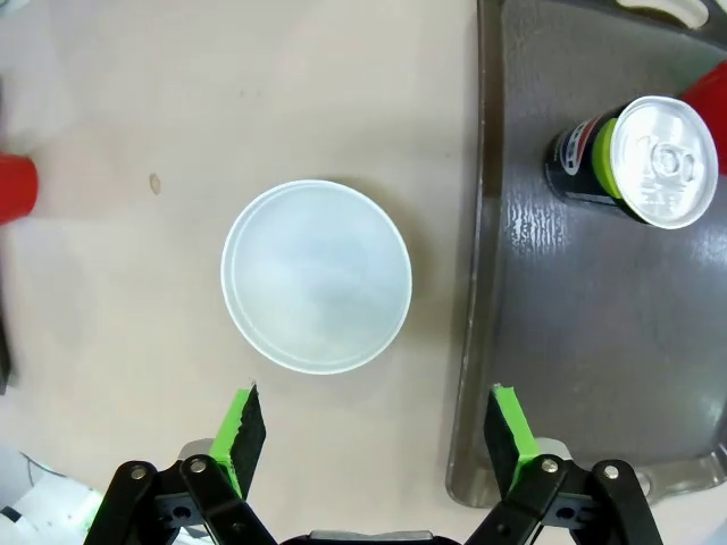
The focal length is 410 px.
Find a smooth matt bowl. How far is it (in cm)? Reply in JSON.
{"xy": [316, 267], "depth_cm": 27.9}
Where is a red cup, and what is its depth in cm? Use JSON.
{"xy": [18, 175], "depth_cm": 27.8}
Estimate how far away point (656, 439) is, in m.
0.264
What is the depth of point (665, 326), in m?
0.243
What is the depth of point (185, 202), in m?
0.284
